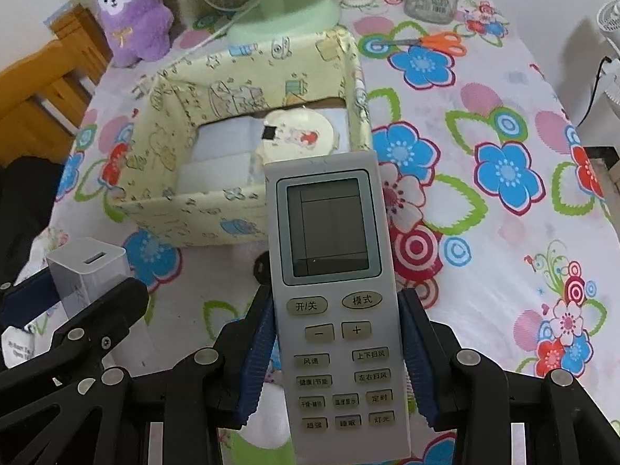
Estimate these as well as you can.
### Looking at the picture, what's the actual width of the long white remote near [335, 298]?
4.2 centimetres.

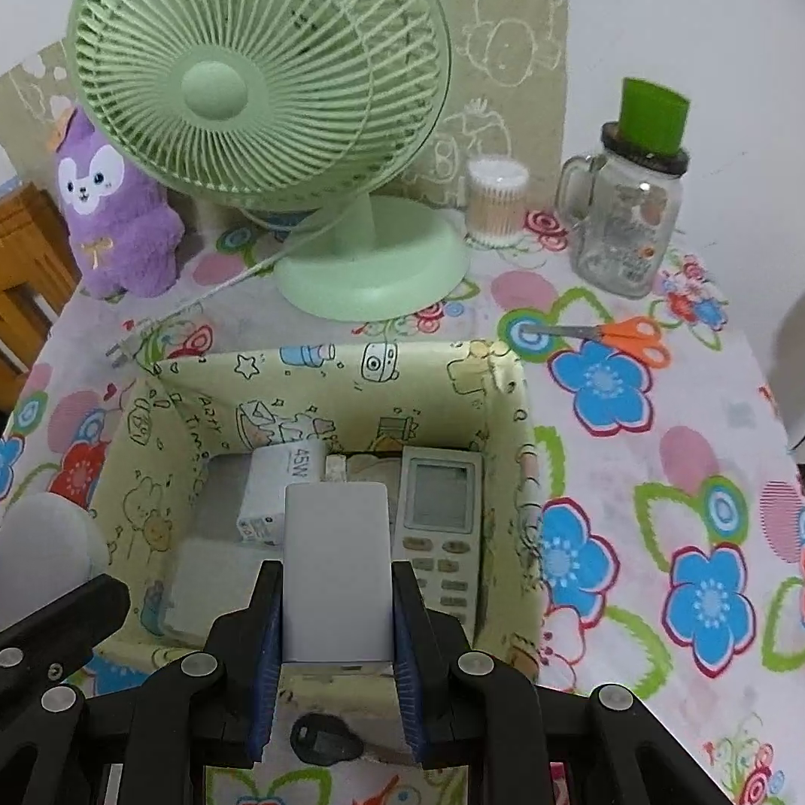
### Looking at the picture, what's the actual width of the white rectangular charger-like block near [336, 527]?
2.5 centimetres.

